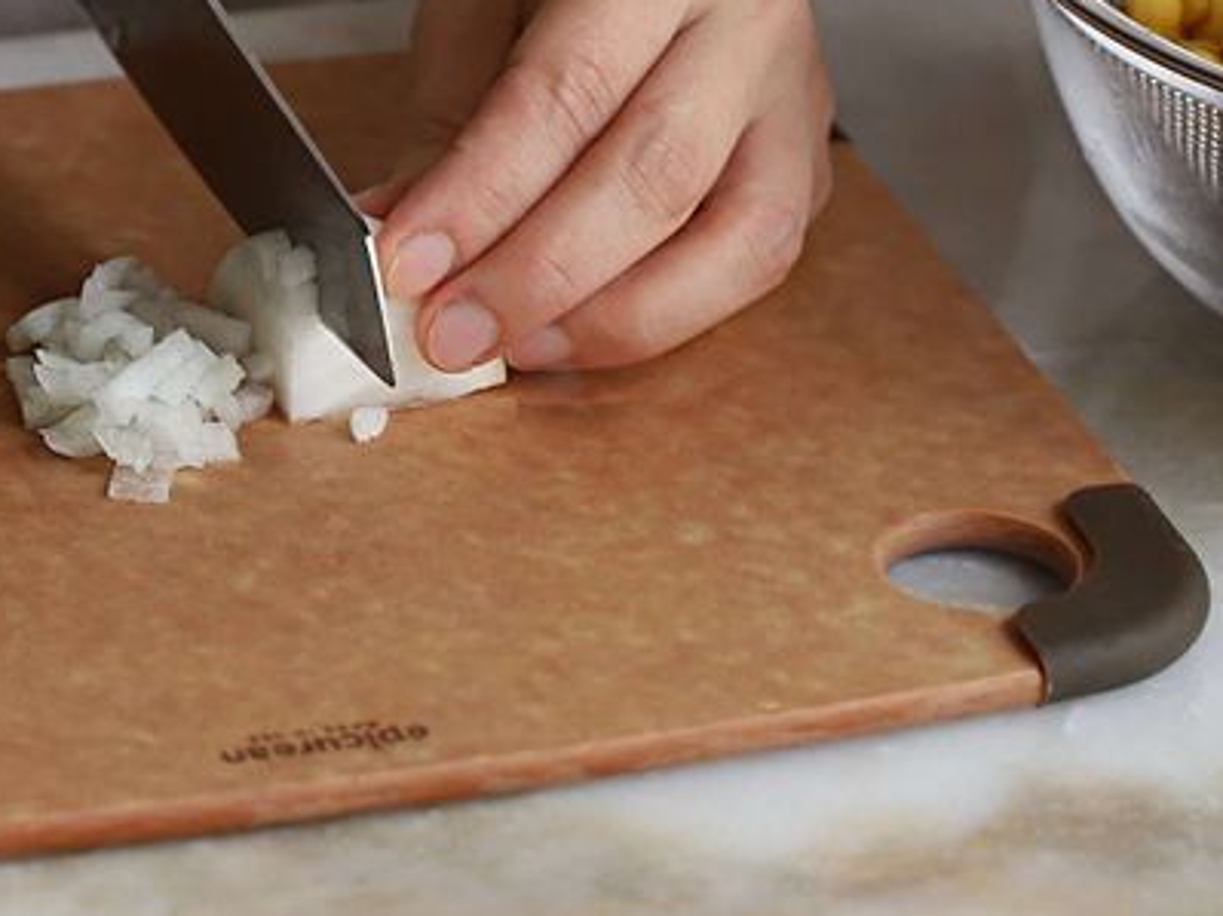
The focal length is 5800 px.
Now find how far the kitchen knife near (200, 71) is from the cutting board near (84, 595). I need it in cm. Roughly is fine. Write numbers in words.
Twelve centimetres
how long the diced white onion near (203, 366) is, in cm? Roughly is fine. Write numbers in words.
Nine centimetres
